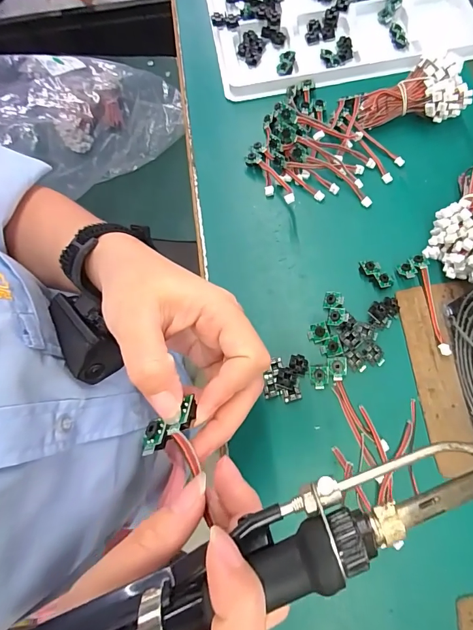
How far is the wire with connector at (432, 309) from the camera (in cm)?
30.8
